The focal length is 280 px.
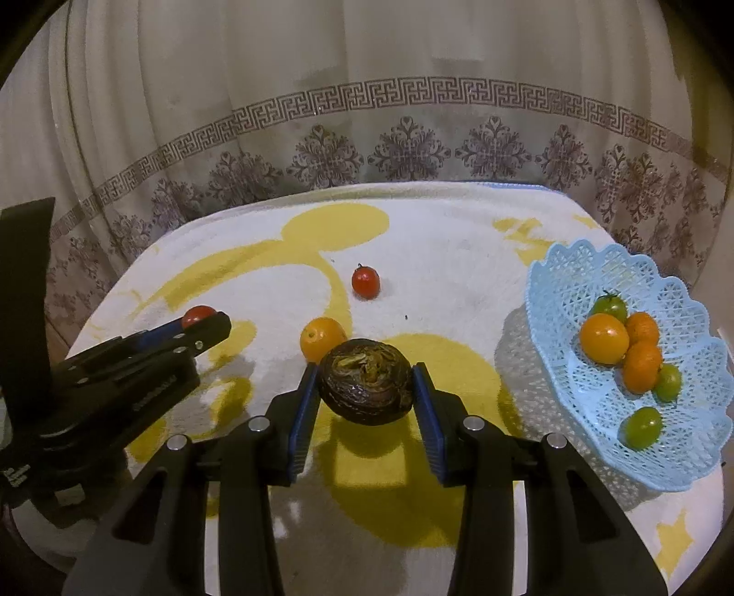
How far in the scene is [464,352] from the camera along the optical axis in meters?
0.201

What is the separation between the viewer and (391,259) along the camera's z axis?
29.7 centimetres

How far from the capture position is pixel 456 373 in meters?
0.190

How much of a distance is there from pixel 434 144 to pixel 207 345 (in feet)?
1.522

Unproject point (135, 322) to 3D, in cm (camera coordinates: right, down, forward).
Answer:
(-29.6, 3.0, 27.5)

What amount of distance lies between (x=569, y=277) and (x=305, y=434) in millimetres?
227

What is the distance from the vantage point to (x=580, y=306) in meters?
0.189

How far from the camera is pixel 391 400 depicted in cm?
10.5

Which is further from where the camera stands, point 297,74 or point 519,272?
point 297,74

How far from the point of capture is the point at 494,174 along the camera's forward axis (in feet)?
1.494

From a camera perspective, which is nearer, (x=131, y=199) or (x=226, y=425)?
(x=226, y=425)

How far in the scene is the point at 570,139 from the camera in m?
0.363

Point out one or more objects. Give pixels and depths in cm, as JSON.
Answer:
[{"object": "dark brown fruit", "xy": [365, 387], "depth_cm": 10.4}, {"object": "blue basket", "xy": [573, 275], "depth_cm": 19.0}]

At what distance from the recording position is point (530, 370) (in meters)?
0.175

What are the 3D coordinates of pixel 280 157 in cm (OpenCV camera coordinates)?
(-15.3, -25.8, 44.8)

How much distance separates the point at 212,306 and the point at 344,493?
0.240 meters

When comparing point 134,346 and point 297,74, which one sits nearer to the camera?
point 134,346

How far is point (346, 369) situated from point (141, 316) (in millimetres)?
334
